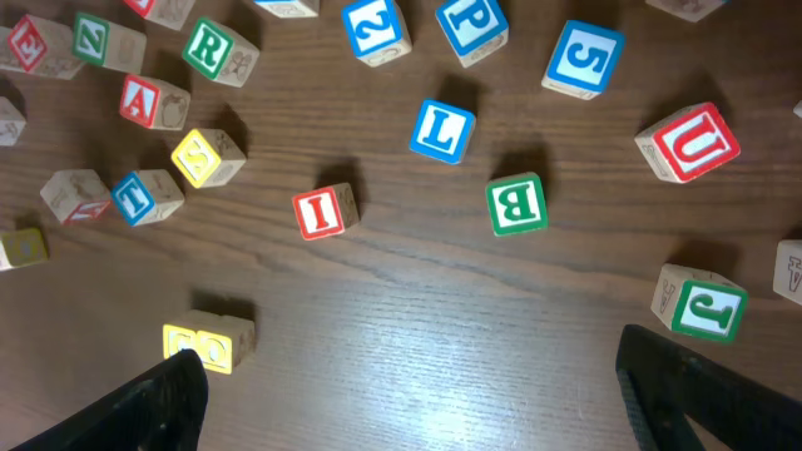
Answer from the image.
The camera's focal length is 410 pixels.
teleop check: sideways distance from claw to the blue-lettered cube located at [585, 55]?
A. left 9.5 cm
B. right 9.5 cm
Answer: B.
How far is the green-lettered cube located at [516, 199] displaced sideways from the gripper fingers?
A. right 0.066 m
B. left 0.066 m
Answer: A.
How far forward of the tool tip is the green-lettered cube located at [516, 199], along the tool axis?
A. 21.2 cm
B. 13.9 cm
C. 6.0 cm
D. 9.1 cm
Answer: B.
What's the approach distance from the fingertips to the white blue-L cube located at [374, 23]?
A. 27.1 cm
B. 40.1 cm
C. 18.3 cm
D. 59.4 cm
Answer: C.
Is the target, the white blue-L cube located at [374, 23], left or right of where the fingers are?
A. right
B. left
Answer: B.
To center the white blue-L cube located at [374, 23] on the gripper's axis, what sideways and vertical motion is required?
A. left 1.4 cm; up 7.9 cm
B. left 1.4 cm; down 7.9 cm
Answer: A.
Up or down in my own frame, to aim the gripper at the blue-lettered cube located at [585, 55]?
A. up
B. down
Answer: A.
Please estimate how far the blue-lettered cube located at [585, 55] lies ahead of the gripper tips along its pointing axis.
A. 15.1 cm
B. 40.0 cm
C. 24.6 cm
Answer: A.
